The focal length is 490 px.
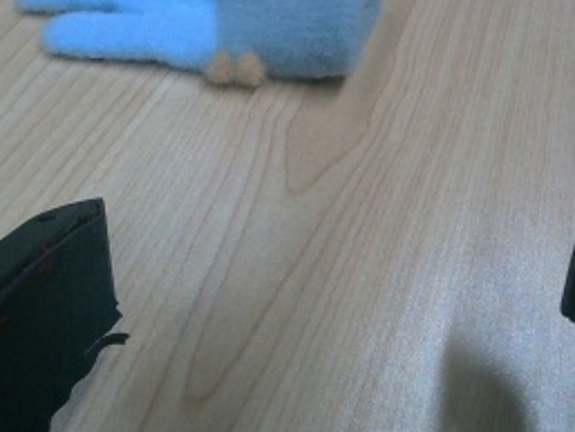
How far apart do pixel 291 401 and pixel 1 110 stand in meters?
0.12

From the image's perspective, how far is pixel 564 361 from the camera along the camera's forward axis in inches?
4.28

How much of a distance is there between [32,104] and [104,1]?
0.04 m

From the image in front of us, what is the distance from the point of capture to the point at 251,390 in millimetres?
104

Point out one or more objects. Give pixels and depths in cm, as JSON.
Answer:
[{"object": "grey cuff", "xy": [296, 10], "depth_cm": 15.0}]

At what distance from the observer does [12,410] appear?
0.07 metres

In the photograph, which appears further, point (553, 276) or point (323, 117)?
point (323, 117)

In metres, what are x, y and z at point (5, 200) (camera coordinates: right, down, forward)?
(-0.075, -0.004, 0.130)

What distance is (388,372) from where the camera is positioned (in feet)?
0.35

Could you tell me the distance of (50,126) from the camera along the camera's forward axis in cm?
14.5

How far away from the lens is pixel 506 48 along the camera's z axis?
0.556ft

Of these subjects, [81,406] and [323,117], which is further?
[323,117]

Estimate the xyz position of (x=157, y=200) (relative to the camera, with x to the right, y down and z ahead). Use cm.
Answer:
(-3.5, -0.4, 13.1)

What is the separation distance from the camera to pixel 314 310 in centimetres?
11.5

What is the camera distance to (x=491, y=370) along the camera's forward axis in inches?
4.23

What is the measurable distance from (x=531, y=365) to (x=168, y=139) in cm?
11.1

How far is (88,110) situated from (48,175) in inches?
1.01

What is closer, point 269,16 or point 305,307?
point 305,307
